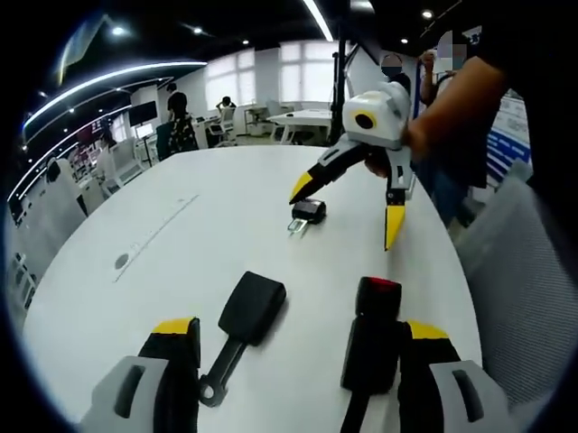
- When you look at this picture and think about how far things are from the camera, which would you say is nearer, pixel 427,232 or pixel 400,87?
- Pixel 400,87 is nearer the lens.
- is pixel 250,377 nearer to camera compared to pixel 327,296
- yes
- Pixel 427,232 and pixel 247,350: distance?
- The distance is about 34.5 centimetres.
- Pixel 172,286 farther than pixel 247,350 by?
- Looks like 5.7 centimetres.
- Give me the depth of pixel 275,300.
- Estimated at 18.8 centimetres.
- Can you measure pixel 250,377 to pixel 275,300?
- I'd say 8.7 centimetres.
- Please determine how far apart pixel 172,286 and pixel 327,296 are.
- That's roughly 21.4 centimetres.
